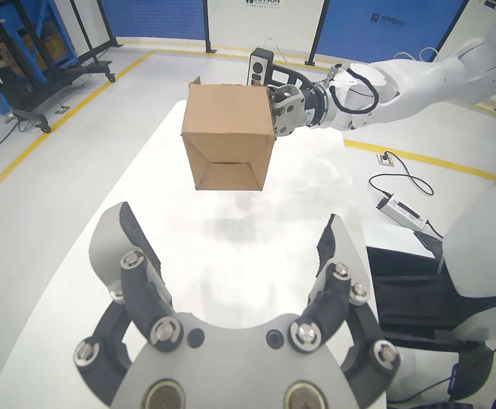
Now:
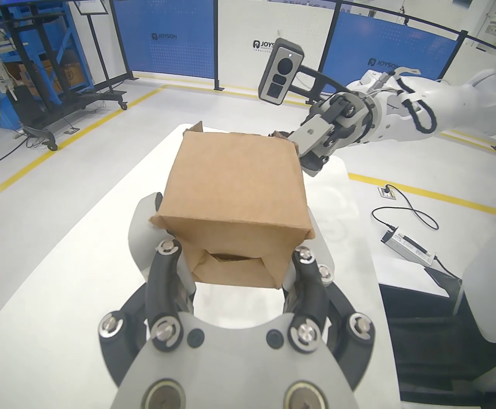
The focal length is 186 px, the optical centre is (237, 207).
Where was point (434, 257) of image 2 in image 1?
[427, 221]
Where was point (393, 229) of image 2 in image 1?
[389, 196]
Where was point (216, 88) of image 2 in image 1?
[208, 50]
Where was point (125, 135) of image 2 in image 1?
[117, 111]
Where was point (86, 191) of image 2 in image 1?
[88, 172]
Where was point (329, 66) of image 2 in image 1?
[330, 21]
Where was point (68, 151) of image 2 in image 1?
[62, 132]
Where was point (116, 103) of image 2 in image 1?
[103, 75]
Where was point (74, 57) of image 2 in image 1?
[53, 28]
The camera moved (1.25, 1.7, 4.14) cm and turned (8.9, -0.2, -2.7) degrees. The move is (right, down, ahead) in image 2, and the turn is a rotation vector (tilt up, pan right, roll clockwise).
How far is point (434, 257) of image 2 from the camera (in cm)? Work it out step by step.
Same point in image 1: (427, 221)
Lens distortion: too large to triangulate
Depth ≈ 105.7 cm
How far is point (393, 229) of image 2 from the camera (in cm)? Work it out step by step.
Same point in image 1: (389, 196)
Lens distortion: too large to triangulate
Depth ≈ 115.2 cm
